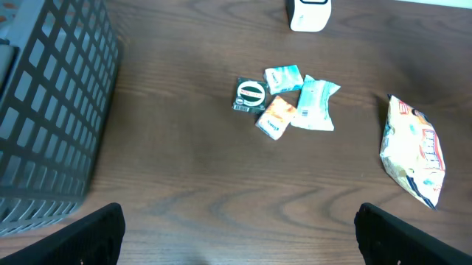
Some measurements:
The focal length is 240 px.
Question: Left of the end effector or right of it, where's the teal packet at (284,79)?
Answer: right

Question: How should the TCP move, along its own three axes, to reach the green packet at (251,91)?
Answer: right 2.7 cm, down 6.5 cm, forward 39.9 cm

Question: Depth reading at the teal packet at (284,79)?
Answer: 49.5 cm

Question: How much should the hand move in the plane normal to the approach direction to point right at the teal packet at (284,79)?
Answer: right 9.5 cm, down 4.7 cm

